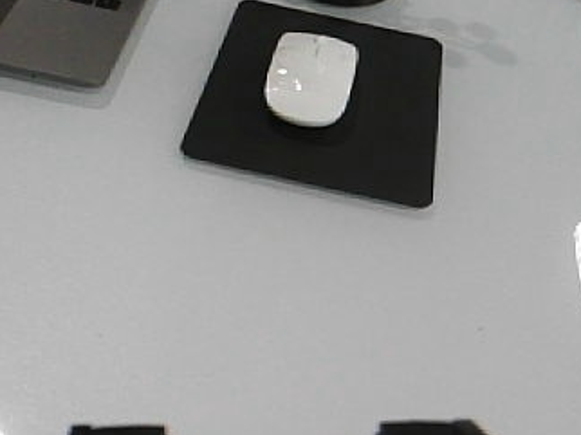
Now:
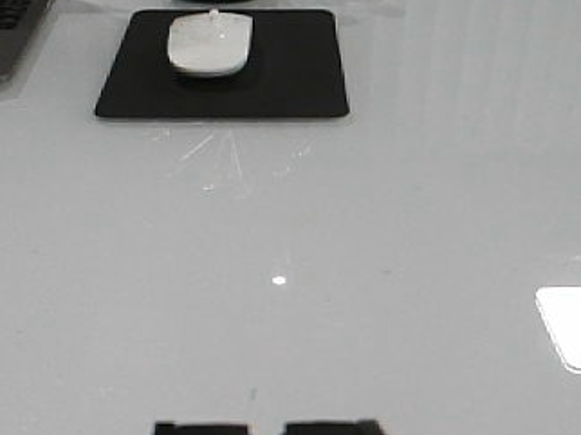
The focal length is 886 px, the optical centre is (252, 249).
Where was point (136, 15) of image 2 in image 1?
[241, 7]
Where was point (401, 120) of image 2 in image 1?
[482, 221]
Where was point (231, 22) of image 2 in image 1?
[337, 57]
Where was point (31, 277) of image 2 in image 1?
[93, 364]
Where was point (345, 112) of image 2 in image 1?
[428, 202]
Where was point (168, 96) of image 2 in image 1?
[256, 140]
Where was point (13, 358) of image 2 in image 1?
out of view
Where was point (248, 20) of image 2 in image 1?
[353, 55]
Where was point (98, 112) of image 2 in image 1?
[184, 148]
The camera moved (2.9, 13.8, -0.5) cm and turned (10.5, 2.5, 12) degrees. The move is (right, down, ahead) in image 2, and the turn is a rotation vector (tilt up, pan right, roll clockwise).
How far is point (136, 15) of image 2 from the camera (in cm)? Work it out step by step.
In image 1: (241, 7)
Lens distortion: small
Without the rotation = (241, 7) rotated by (-10.5, -2.5, -12) degrees = (171, 185)
Parallax in y = 185 - 15 = 170 px
Pixels from centre = 185 - 249 = -64 px
Depth = (focal length * move down - pixels from centre * move ahead) / parallax = (886 * 13.8 - (-64) * (-0.5)) / 170 = (12226.8 - 32) / 170 = 12194.8 / 170 = 71.7 cm
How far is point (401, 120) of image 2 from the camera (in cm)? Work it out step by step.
In image 1: (482, 221)
Lens distortion: small
Without the rotation = (482, 221) rotated by (-10.5, -2.5, -12) degrees = (449, 339)
Parallax in y = 339 - 120 = 219 px
Pixels from centre = 339 - 249 = 90 px
Depth = (focal length * move down - pixels from centre * move ahead) / parallax = (886 * 13.8 - 90 * (-0.5)) / 219 = (12226.8 - (-45)) / 219 = 12271.8 / 219 = 56.0 cm
